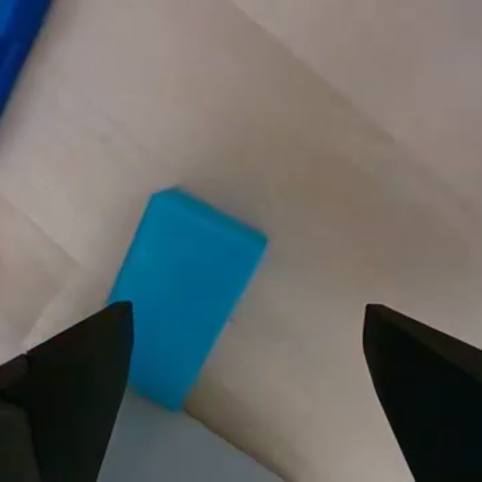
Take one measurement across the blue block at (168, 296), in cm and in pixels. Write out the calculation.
Physical size ≈ 3.4 cm
Edge pixels: (120, 272), (223, 325)
Size in the image = √((223 − 120)² + (325 − 272)²) = 116 px
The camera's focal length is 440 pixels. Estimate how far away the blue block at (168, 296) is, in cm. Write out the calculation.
Distance from the camera = focal length × physical size ÷ size in the image = 440 × 3.4 ÷ 116 = 12.9 cm
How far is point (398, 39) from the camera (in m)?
0.108
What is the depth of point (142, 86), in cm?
12.8
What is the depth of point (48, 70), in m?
0.134
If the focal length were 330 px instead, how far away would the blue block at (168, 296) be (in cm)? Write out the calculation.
Distance from the camera = focal length × physical size ÷ size in the image = 330 × 3.4 ÷ 116 = 9.7 cm
